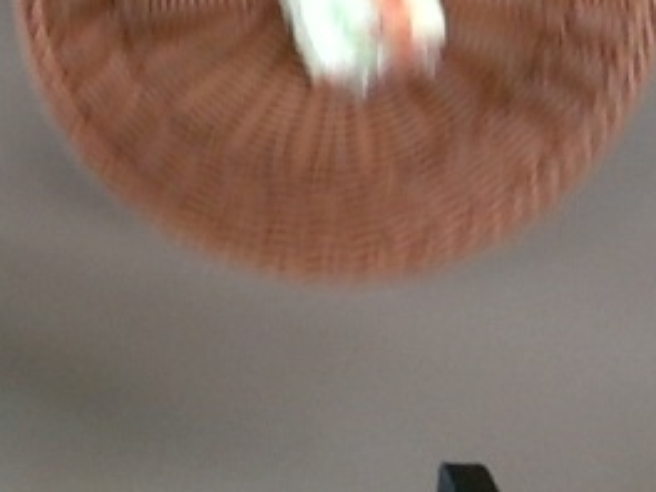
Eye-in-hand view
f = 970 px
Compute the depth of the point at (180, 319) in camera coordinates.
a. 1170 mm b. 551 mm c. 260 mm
b
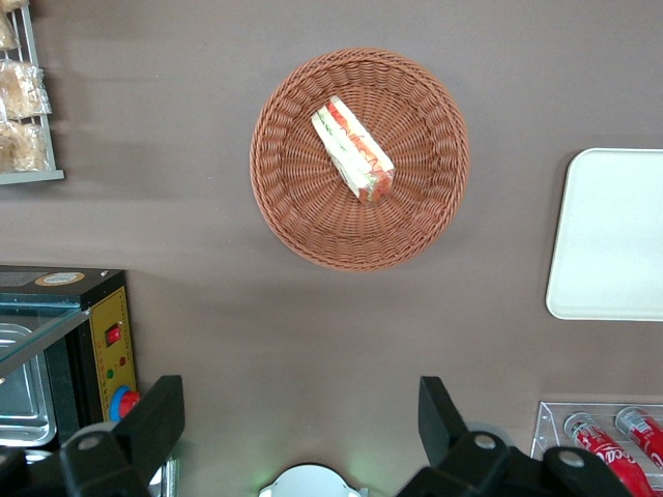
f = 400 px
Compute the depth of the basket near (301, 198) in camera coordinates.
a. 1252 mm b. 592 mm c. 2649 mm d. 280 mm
b
